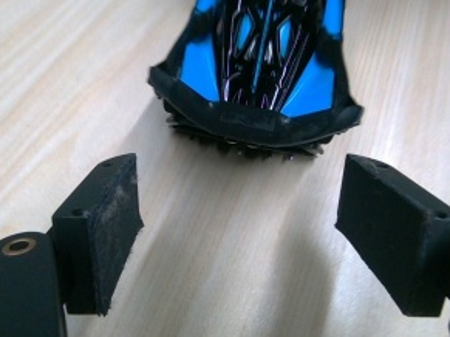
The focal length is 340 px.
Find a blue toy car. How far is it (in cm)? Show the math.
Location: (249, 84)
Opposite edges: (161, 62), (344, 62)
Size in the image = 344 - 161 = 183 px
Physical size ≈ 5.3 cm
Distance from the camera = focal length * physical size / size in the image = 340 * 5.3 / 183 = 9.8 cm
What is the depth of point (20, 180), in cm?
12.6
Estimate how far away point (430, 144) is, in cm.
13.6
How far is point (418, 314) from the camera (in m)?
0.071
